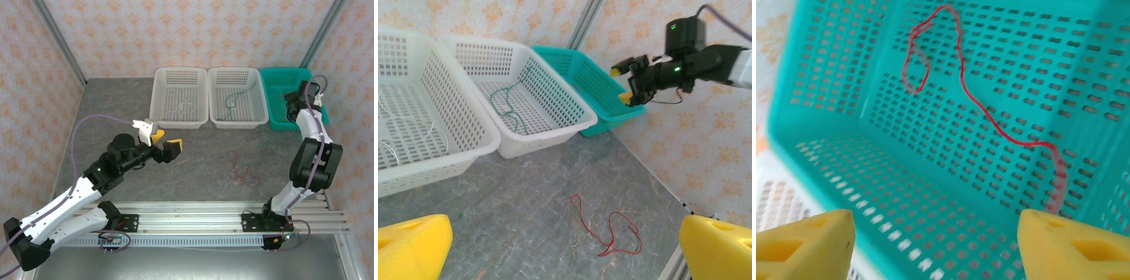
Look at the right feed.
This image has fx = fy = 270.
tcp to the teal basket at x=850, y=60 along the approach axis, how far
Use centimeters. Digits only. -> 26.0
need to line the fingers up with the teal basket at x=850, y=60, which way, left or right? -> left
